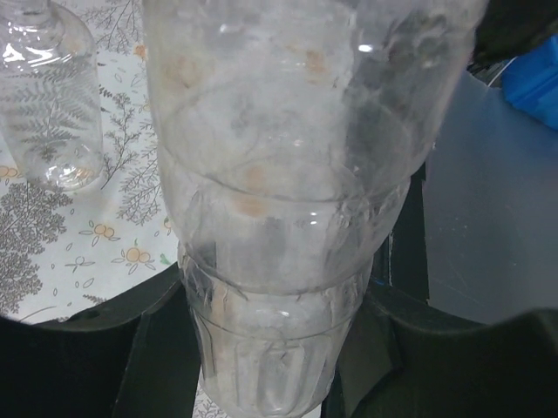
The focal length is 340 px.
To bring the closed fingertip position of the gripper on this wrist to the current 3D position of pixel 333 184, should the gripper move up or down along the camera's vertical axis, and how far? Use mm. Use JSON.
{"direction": "up", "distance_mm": 23}

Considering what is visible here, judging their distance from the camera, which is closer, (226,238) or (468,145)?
(226,238)

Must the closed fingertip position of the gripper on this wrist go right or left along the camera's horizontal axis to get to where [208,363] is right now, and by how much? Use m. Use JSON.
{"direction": "left", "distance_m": 0.018}

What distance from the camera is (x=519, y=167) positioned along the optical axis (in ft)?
1.975

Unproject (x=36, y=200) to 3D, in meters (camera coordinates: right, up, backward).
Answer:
(-0.203, 0.010, -0.291)

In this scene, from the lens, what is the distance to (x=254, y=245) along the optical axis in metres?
0.065

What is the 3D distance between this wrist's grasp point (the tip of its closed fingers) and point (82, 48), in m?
0.179

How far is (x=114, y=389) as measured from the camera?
63 mm

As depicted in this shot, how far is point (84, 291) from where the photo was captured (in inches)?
10.75

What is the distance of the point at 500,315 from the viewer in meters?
0.427

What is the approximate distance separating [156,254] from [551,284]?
0.547 meters

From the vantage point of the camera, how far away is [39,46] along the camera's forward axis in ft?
0.626

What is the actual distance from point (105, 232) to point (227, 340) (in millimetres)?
252

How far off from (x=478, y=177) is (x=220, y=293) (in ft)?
1.918

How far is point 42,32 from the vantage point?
0.189 meters

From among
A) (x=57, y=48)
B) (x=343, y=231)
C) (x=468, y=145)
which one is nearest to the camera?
(x=343, y=231)

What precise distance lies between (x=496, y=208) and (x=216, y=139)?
0.589 meters

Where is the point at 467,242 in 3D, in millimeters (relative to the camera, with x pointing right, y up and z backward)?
(269, -42, -466)

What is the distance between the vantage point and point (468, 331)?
4.1 centimetres

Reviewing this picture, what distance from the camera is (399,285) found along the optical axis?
390mm

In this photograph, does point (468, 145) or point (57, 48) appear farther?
point (468, 145)

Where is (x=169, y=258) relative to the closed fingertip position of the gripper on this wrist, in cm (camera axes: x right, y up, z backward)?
(-9.2, -2.4, -16.1)

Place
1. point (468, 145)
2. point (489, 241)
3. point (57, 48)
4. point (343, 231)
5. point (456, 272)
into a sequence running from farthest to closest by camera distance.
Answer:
point (468, 145), point (489, 241), point (456, 272), point (57, 48), point (343, 231)

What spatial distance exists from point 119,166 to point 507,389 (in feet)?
1.140

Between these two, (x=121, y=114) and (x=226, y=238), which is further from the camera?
(x=121, y=114)

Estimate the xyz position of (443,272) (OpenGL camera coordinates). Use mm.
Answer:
(214, -75, -425)

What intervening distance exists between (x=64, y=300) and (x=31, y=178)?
108 millimetres
